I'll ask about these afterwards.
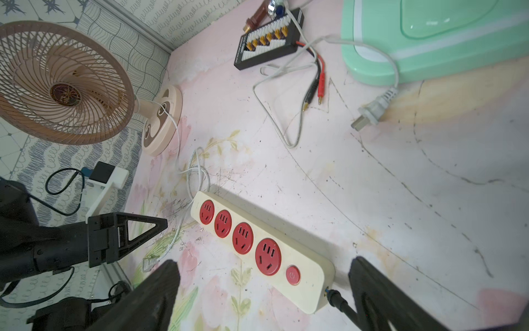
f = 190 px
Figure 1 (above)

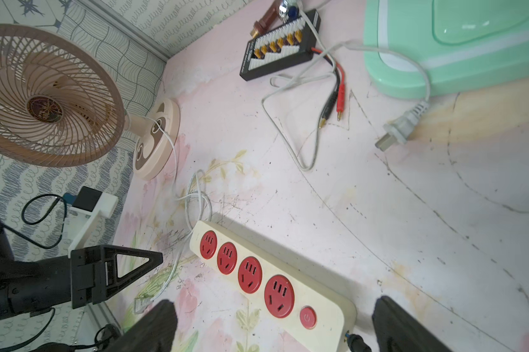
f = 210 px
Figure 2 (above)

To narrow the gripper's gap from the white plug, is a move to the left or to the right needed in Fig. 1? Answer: right
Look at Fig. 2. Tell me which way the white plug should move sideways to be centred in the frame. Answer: left
